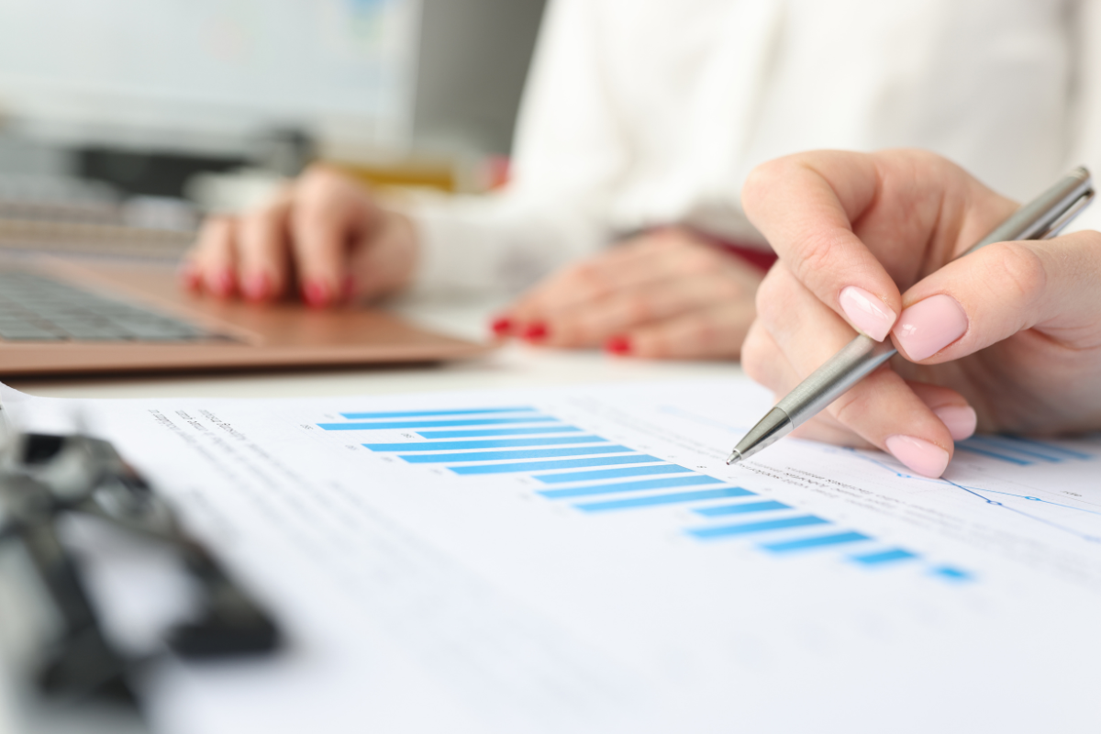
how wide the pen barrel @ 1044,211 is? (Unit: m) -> 0.012 metres
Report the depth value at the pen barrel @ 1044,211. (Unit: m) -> 0.336 metres
